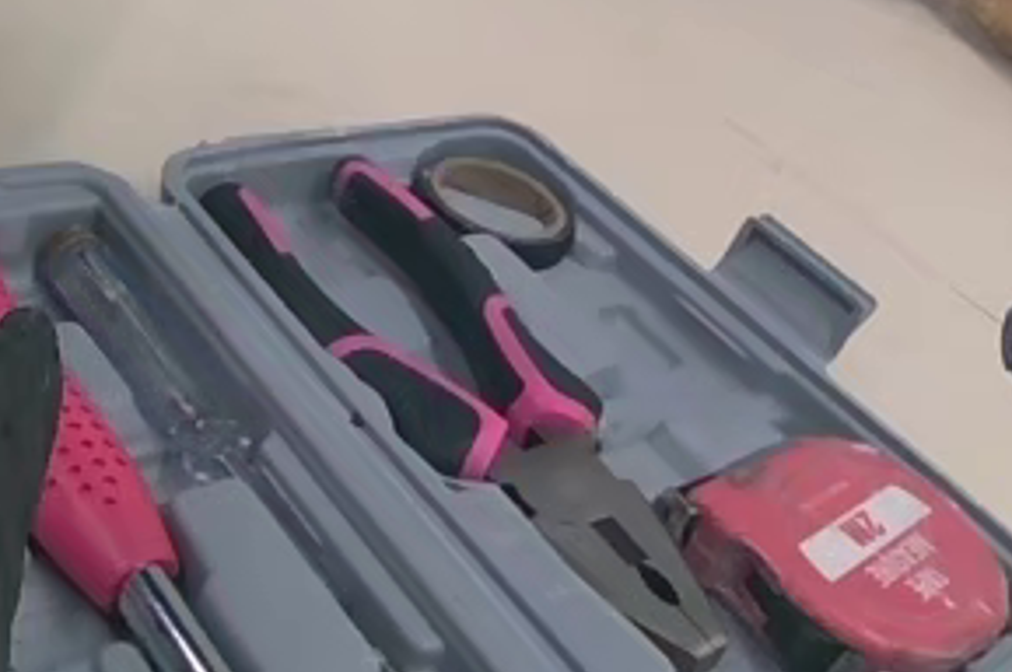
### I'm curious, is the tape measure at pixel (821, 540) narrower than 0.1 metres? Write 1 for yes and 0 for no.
1

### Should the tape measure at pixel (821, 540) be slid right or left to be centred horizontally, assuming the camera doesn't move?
left

